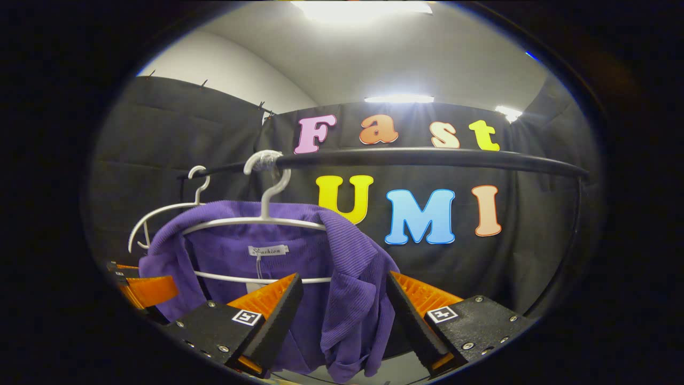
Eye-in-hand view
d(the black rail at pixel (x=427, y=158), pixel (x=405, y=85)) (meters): 3.443
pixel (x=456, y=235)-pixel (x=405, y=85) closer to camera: pixel (x=456, y=235)
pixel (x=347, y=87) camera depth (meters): 2.740
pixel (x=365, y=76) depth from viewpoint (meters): 2.319
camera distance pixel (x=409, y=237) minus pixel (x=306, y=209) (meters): 0.607
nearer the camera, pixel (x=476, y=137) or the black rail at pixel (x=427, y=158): black rail at pixel (x=427, y=158)
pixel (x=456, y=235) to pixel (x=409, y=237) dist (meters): 0.277
